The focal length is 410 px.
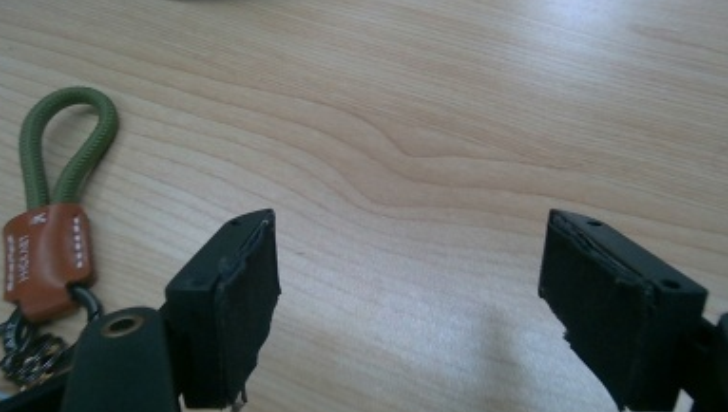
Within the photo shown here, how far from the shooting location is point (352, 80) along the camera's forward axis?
0.611ft

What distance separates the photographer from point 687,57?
17.8 cm

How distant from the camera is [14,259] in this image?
14.0 centimetres

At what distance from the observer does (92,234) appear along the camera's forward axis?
0.512 ft

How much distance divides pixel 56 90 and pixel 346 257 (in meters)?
0.17

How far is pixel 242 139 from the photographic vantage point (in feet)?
0.57

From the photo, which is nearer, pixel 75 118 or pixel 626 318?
pixel 626 318

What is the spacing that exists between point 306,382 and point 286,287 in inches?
1.24

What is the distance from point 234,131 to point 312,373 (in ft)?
0.34

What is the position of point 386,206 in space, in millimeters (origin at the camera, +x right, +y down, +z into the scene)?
(8, 0, 153)

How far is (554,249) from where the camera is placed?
90mm

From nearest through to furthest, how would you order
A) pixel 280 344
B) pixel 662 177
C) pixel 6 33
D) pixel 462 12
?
1. pixel 280 344
2. pixel 662 177
3. pixel 462 12
4. pixel 6 33

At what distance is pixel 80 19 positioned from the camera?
8.91 inches

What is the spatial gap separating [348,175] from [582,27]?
0.14 metres

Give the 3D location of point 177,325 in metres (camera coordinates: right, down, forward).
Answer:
(-0.030, 0.019, 0.067)

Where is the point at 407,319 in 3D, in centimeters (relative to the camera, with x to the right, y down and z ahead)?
(1.4, 3.6, 13.1)

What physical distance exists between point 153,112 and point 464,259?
149mm

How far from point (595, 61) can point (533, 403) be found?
0.485ft

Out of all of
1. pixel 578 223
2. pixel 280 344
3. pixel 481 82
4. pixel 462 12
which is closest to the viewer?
pixel 578 223

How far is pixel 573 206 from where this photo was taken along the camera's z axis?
147 millimetres

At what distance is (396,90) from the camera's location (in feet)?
0.59

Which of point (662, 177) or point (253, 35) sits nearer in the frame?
point (662, 177)
